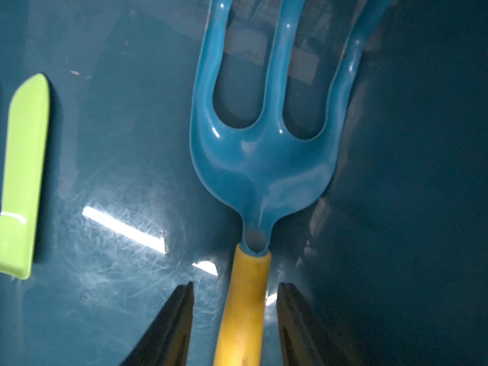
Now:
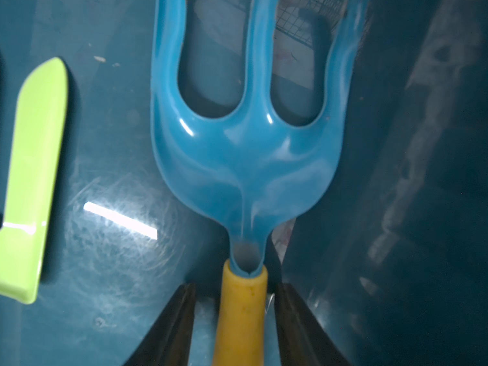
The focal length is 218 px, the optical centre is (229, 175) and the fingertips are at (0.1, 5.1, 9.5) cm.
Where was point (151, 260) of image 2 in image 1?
[126, 240]
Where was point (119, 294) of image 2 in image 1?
[101, 271]
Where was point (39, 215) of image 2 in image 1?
[30, 206]
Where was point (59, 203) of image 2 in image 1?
[46, 195]
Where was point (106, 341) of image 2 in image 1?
[92, 313]
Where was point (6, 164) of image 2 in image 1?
[2, 163]
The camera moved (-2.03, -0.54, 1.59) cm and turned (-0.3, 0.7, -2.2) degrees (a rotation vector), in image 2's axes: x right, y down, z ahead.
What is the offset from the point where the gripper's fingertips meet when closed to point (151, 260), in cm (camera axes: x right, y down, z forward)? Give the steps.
Same point in image 1: (126, 240)
Lens distortion: small
Without the rotation = (126, 240) rotated by (0.3, -0.7, 2.2) degrees = (120, 235)
Parallax in x = 120 - 151 = -31 px
Pixels from centre = 120 - 229 = -109 px
Depth = (focal length · move right - pixels from centre · move ahead) / parallax = (218 · (-2.03) - (-109) · 1.59) / (-31) = (-442.54 - (-173.31)) / (-31) = -269.23 / (-31) = 8.7 cm
Right of the camera ≈ -3.1 cm
Down from the camera ≈ 3.2 cm
Offset = (right, down, depth) - fingertips = (-3.1, 3.2, 8.7) - (0.1, 5.1, 9.5) = (-3.2, -1.9, -0.8) cm
Between the fingers? no
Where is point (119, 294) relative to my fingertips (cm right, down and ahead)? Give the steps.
Same point in image 1: (101, 271)
Lens distortion: small
Without the rotation = (101, 271) rotated by (0.3, -0.7, 2.2) degrees = (94, 265)
Parallax in y = 265 - 294 = -29 px
Pixels from centre = 265 - 175 = 90 px
Depth = (focal length · move down - pixels from centre · move ahead) / parallax = (218 · (-0.54) - 90 · 1.59) / (-29) = (-117.72 - 143.1) / (-29) = -260.82 / (-29) = 9.0 cm
Right of the camera ≈ -4.5 cm
Down from the camera ≈ 4.6 cm
Offset = (right, down, depth) - fingertips = (-4.5, 4.6, 9.0) - (0.1, 5.1, 9.5) = (-4.6, -0.5, -0.5) cm
Between the fingers? maybe
